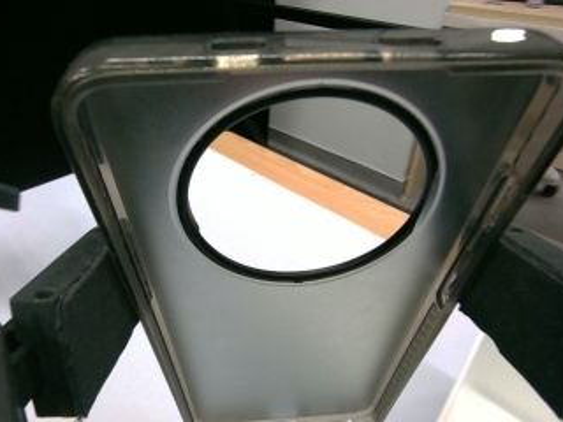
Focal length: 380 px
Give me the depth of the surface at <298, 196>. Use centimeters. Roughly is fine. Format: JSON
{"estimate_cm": 55}
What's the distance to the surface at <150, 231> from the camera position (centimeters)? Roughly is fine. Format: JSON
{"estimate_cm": 7}
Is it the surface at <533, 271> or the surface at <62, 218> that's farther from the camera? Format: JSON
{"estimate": "surface at <62, 218>"}
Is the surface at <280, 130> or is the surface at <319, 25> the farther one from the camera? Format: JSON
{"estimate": "surface at <280, 130>"}
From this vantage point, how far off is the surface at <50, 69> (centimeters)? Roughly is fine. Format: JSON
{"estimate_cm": 92}
